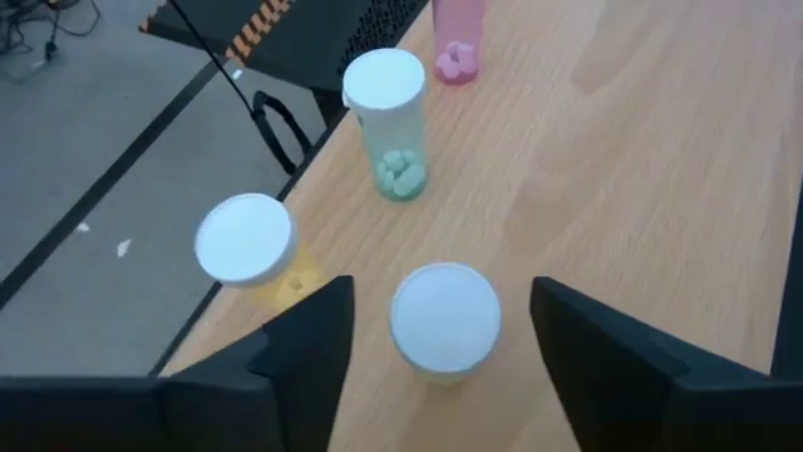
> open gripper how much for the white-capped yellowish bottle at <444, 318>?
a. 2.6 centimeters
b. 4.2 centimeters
a
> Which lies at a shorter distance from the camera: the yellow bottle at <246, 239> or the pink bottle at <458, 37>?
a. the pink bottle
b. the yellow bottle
b
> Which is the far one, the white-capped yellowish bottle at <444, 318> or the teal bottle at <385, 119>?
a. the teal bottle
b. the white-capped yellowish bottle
a
